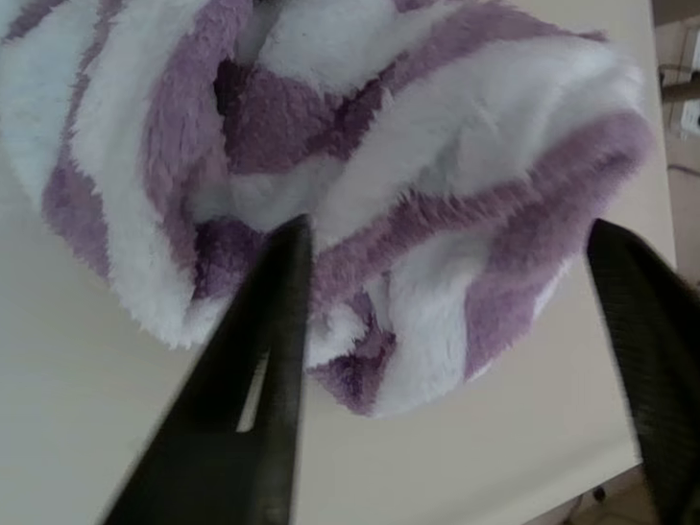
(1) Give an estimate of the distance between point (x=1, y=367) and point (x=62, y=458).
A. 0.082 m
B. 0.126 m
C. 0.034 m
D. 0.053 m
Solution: C
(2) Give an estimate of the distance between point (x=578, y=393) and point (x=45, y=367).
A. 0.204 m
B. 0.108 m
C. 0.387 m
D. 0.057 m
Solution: A
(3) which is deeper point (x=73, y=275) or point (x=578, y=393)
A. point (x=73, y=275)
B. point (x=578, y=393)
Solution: B
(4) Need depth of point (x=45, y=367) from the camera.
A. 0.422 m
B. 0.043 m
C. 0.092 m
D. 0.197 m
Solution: D
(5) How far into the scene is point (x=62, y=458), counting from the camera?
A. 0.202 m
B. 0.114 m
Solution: A
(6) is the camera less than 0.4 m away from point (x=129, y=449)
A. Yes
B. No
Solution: A
